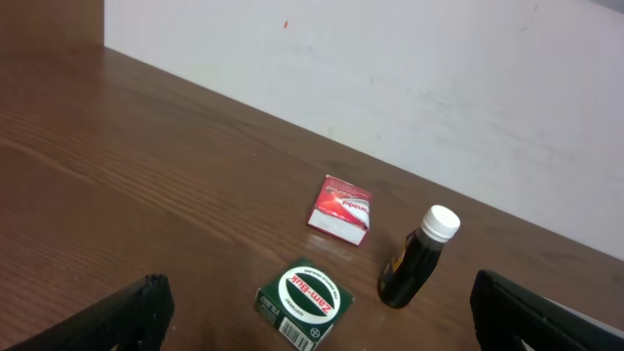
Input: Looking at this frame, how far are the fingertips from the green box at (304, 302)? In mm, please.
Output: 176
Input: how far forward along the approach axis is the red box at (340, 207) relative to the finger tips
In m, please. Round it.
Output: 0.25
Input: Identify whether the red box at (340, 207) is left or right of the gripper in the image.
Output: right
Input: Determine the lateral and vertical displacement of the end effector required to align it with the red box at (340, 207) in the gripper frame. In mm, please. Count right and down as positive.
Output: 30, 126
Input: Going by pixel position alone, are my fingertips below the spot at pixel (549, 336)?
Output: no
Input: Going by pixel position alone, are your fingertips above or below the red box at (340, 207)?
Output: below
